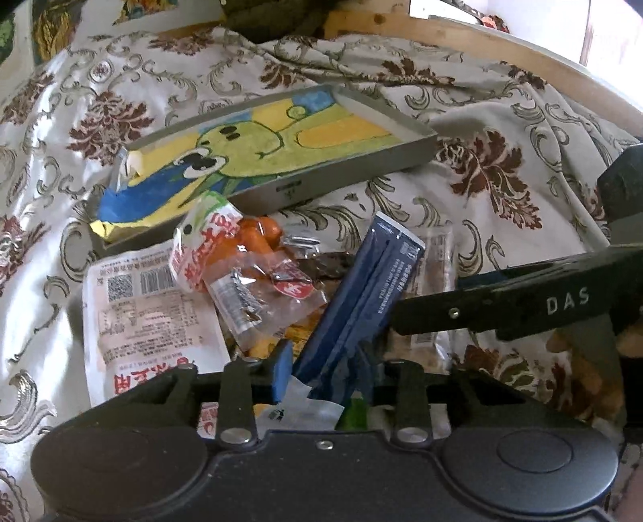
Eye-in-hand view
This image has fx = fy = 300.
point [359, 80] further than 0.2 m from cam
Yes
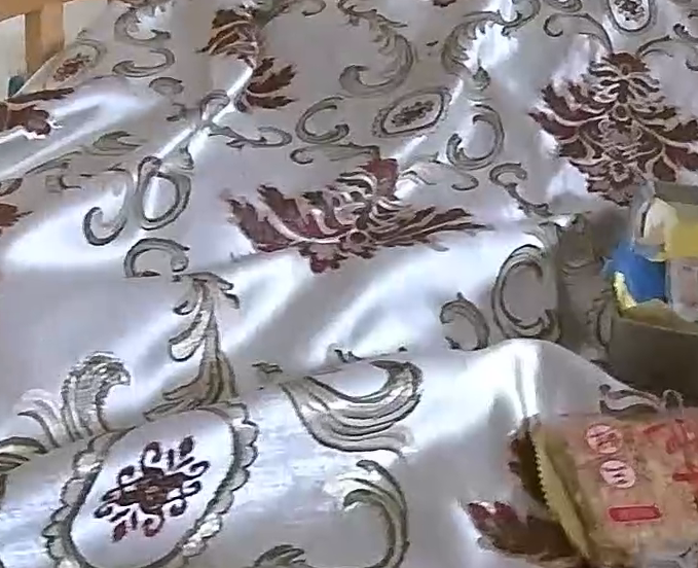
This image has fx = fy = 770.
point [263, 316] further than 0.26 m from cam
Yes
